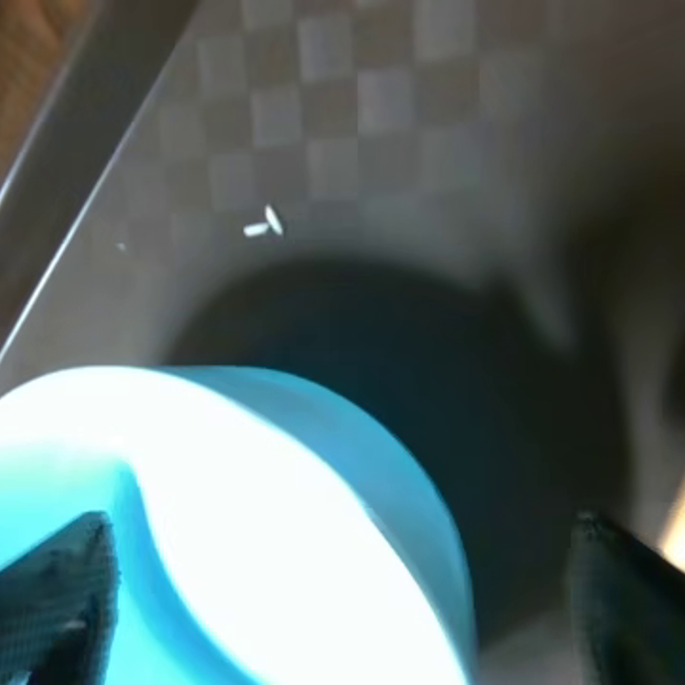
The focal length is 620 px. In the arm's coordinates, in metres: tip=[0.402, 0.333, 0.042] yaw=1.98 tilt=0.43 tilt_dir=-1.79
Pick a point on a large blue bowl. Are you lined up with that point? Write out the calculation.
Large blue bowl: at (271, 503)
Going straight down, the gripper lands at: (404, 489)
Offset right in the picture ≈ -0.036 m
Offset up in the picture ≈ -0.014 m
Picture right, in the arm's axes = (cos(yaw), sin(yaw)) = (cos(1.98), sin(1.98)) = (-0.398, 0.917)
Picture up, in the arm's axes = (-sin(yaw), cos(yaw)) = (-0.917, -0.398)
Move = offset right × picture right + offset up × picture up = -0.036 × (-0.398, 0.917) + (-0.014) × (-0.917, -0.398) = (0.027, -0.027) m
Target = tip + move = (0.402, 0.333) + (0.027, -0.027) = (0.429, 0.306) m
Distance to move = √(0.027² + (-0.027)²) = 0.038 m
Lined up (within 0.02 m)? 0.038 ≥ 0.02, so no
